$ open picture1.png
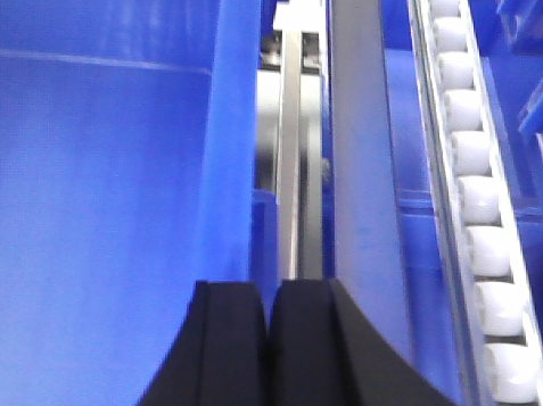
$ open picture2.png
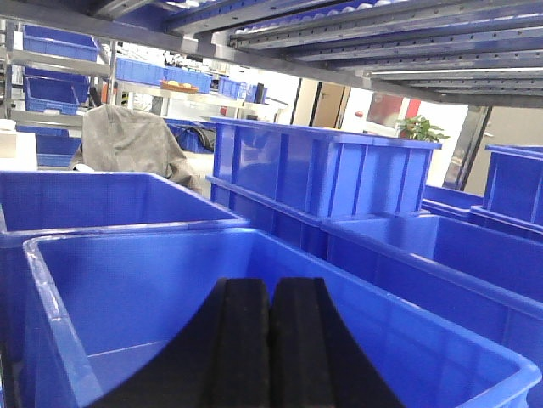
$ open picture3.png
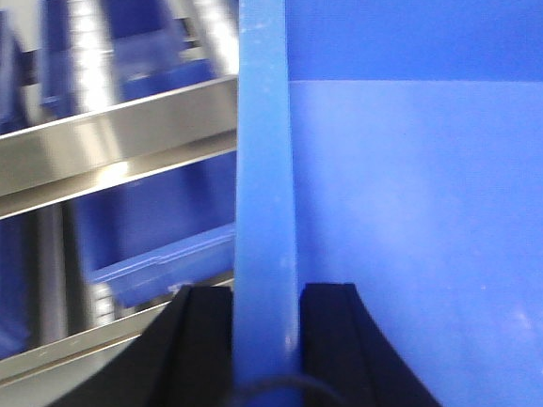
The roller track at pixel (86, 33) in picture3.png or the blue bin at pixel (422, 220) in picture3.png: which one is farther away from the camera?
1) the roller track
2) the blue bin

1) the roller track

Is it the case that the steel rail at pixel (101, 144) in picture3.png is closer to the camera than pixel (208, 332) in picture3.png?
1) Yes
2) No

2) No

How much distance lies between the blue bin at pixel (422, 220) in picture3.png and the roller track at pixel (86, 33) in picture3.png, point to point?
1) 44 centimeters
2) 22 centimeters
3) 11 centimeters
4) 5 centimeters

1) 44 centimeters

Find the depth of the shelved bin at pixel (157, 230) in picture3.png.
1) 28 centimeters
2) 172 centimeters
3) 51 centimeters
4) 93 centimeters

4) 93 centimeters

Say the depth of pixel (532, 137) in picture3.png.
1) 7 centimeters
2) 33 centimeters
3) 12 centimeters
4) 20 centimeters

2) 33 centimeters

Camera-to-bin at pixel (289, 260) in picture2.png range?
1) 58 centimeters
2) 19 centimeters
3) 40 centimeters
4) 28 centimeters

1) 58 centimeters

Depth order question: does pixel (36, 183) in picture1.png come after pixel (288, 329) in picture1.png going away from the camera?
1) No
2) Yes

2) Yes

